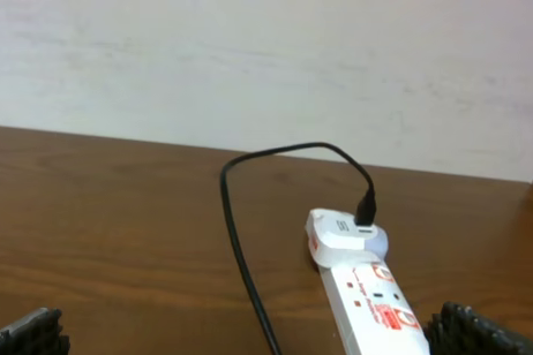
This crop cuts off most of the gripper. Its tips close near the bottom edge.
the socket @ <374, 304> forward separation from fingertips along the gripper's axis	18.2 cm
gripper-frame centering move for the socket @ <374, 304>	11.5 cm to the right, 13.7 cm down
